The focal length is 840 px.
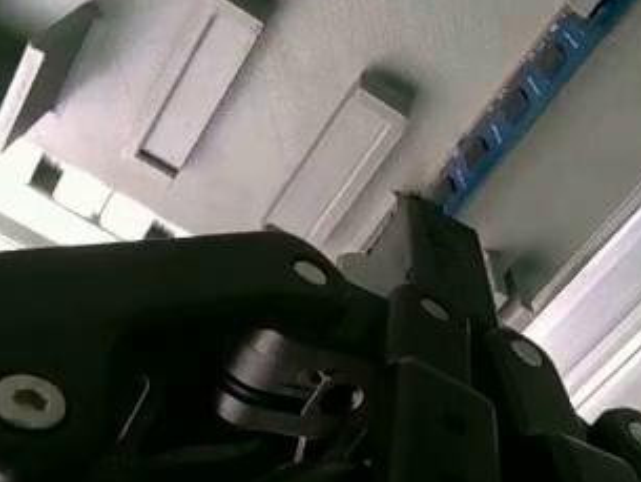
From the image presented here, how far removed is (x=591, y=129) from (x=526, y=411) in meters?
0.155

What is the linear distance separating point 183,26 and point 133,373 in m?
0.162

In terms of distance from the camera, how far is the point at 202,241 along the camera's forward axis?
11.5cm

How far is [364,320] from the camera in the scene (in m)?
0.123

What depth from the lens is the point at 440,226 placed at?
16.1cm

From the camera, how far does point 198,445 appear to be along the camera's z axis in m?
0.108

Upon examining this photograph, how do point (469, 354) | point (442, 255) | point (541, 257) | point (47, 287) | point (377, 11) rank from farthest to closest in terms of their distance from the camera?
point (541, 257), point (377, 11), point (442, 255), point (469, 354), point (47, 287)

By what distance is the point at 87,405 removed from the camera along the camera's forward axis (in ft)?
0.261

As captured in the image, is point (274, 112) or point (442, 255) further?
point (274, 112)

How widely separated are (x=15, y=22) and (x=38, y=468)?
0.663ft

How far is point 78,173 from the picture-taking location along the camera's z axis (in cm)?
27.5

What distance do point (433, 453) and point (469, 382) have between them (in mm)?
25

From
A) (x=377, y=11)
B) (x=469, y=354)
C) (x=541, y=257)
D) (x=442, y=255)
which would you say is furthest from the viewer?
(x=541, y=257)

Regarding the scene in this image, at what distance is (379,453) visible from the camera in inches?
3.57

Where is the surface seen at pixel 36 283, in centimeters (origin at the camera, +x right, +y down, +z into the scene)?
(-3.1, 0.5, 9.3)

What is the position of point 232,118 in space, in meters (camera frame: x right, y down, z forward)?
(-0.026, -0.036, 0.253)

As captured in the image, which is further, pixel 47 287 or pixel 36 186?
pixel 36 186

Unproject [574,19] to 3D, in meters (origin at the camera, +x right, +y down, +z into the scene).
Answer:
(0.067, -0.057, 0.219)

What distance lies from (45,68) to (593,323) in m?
0.191

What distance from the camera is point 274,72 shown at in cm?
24.6

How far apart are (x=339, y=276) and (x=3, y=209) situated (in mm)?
194

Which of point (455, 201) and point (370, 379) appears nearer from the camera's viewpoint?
point (370, 379)

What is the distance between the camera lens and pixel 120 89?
25.2 cm
